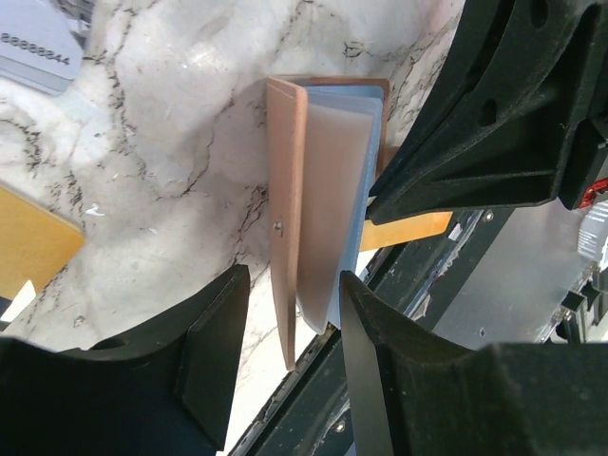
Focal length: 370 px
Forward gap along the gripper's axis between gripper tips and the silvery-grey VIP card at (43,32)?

~4.3 cm

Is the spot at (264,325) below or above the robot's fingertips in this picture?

Below

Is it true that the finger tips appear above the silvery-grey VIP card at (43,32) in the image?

No

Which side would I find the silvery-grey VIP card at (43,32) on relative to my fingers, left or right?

Left

